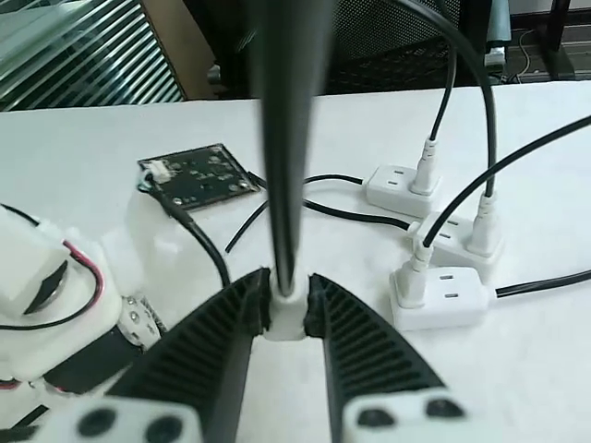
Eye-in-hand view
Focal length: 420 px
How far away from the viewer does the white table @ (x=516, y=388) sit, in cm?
20.8cm
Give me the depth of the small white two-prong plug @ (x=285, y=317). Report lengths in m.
0.123m
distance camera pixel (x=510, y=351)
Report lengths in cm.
22.1cm
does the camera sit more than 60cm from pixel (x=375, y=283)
Nope
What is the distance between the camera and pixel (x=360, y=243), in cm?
29.1cm
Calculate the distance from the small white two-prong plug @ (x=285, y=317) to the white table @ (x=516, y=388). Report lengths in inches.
5.9in
